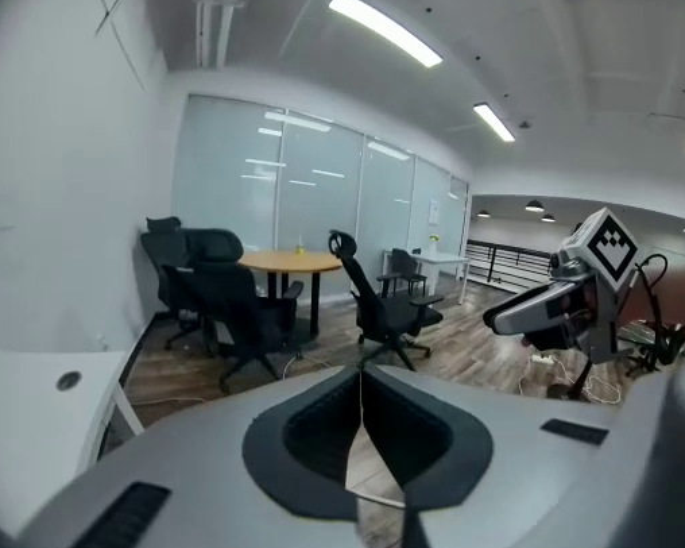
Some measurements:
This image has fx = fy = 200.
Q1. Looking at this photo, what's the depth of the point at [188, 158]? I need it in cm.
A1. ~160.1 centimetres

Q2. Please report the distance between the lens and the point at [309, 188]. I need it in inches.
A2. ~90.4 inches

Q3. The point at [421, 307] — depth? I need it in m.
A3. ~1.257 metres

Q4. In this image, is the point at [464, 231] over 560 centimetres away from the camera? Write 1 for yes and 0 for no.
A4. 0

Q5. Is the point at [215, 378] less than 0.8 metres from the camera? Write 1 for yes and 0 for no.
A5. 0

